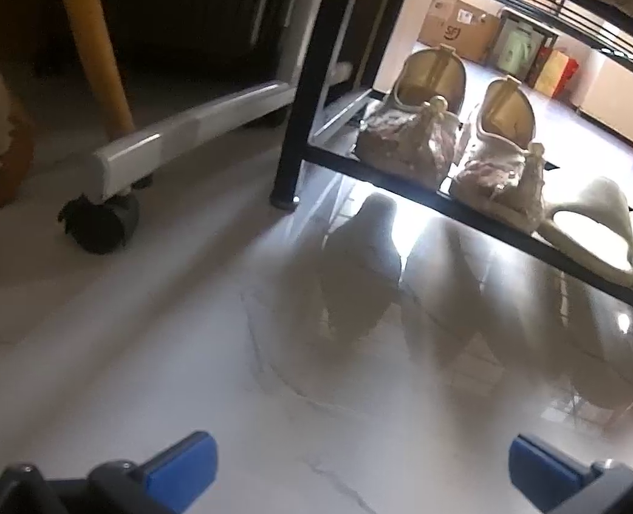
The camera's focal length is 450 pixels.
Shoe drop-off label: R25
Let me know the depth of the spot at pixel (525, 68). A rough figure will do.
Approx. 2507 millimetres
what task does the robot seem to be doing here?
Not certain, but it may be picking up or placing shoes at the rack.
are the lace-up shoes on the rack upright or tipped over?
They're sitting upright on the rack.
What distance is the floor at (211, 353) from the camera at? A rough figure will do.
Approx. 241 millimetres
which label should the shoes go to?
The shoes should go to R25.
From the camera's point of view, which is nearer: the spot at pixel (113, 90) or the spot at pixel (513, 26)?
The spot at pixel (113, 90)
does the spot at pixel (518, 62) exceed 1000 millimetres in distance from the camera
Yes
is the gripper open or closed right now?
It's open, with the two blue-tipped jaws well apart.
